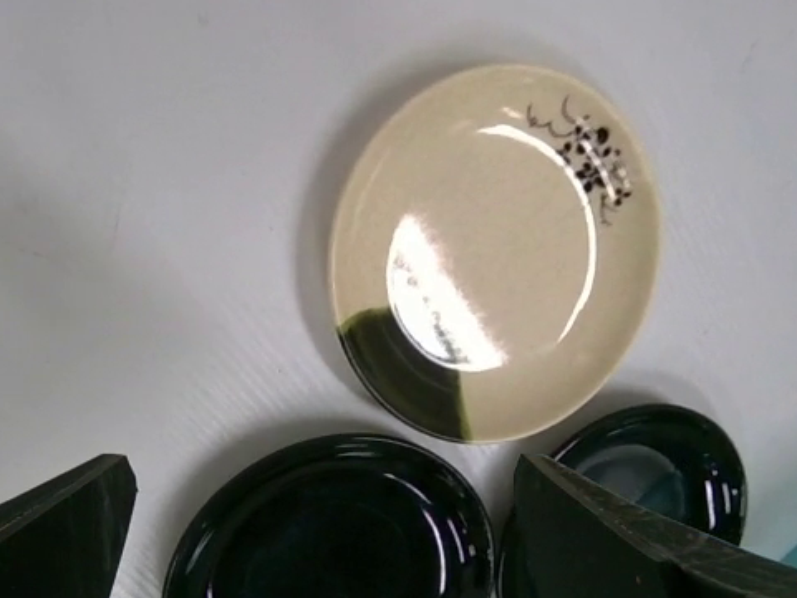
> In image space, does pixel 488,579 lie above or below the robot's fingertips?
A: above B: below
B
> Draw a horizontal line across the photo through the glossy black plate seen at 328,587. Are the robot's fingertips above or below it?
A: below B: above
B
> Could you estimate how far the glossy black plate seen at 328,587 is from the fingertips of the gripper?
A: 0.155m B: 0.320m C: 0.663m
A
